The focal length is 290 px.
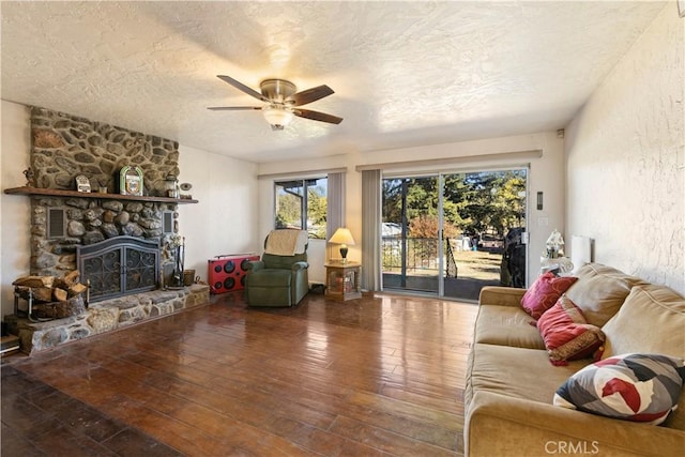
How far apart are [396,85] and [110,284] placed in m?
4.02

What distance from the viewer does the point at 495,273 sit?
4793mm

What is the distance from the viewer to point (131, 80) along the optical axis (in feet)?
8.27

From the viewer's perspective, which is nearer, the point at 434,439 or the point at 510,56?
the point at 434,439

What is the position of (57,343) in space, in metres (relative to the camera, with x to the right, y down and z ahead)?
(-2.75, 1.11, 2.84)

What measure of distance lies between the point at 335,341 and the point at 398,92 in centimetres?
249

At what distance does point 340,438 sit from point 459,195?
396 centimetres

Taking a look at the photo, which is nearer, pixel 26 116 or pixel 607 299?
pixel 607 299

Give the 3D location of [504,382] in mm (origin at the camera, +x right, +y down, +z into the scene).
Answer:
(741, 705, 1346)

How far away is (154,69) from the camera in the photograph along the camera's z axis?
232 centimetres

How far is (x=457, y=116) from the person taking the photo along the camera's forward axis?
131 inches

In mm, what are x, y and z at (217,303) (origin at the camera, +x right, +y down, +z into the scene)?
(-1890, 1136, 4461)

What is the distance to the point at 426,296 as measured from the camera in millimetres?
4750

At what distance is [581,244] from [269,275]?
370 centimetres

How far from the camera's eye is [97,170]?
3.63 meters

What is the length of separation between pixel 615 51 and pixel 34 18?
376cm

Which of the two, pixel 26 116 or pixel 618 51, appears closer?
pixel 618 51

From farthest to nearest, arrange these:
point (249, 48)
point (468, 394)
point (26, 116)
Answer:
point (26, 116) > point (249, 48) > point (468, 394)

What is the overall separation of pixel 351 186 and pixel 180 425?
4078mm

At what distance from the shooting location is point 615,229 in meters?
2.29

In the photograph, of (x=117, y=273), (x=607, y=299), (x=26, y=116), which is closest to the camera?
(x=607, y=299)

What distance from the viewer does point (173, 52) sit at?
2094 millimetres

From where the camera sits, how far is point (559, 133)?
3826 millimetres
